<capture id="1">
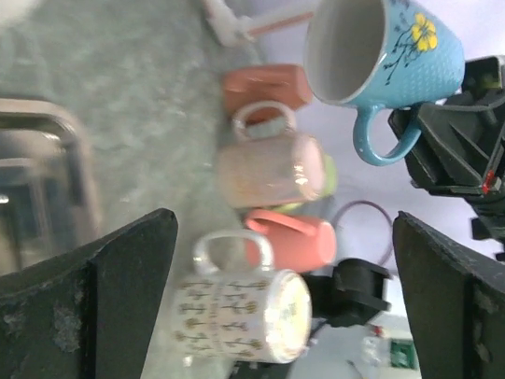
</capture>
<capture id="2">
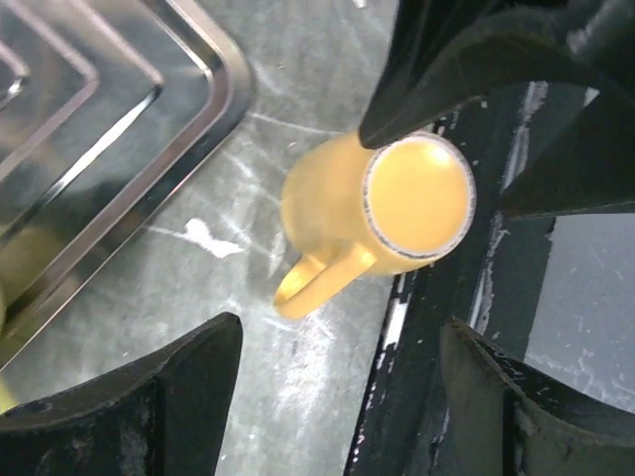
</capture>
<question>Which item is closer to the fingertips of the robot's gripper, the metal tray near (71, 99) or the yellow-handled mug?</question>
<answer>yellow-handled mug</answer>
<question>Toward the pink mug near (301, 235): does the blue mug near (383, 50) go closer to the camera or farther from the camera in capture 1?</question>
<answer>farther</answer>
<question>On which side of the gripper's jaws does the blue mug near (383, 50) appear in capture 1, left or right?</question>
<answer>right</answer>
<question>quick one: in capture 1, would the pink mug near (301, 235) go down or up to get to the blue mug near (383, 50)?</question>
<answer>up</answer>
